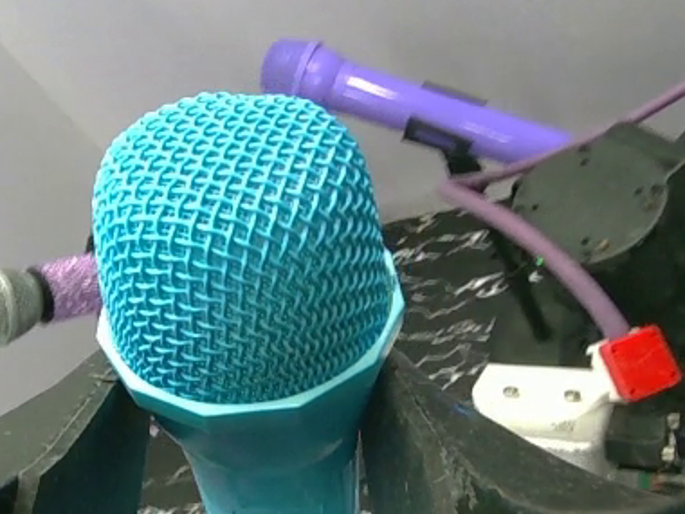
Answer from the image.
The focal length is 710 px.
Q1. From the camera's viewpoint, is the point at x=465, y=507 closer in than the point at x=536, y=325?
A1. Yes.

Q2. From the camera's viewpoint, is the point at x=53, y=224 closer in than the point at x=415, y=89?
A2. No.

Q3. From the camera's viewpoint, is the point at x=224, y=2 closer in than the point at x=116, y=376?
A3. No.

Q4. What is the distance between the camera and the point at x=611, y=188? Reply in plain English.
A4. The depth of the point at x=611, y=188 is 0.280 m.

